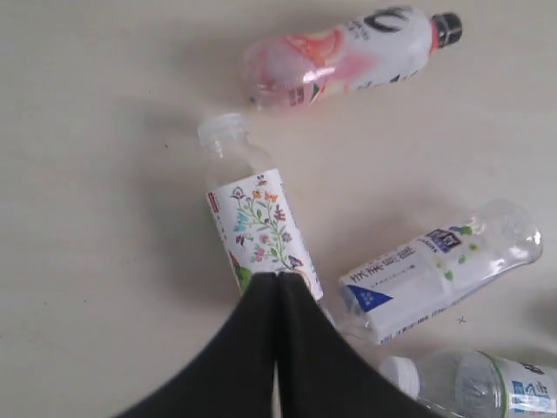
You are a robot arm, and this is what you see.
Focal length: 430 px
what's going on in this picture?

several plastic drink bottles are lying scattered on a pale flat surface, with a dark gripper reaching in from the bottom edge.

Which is the more faraway one, pixel (x=71, y=326) or pixel (x=485, y=179)?

Pixel (x=485, y=179).

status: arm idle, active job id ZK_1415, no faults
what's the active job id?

it's ZK_1415

How much distance separates the camera from the point located at (x=256, y=218)? (Unit: centimetres) A rough figure will do.

33 cm.

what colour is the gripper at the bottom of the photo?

the gripper is black.

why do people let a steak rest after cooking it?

resting helps the meat hold on to its juices when you cut it.

depth from camera for pixel (x=129, y=155)
(Unit: centimetres) A rough figure will do.

38 cm.

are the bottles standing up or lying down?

lying on their sides

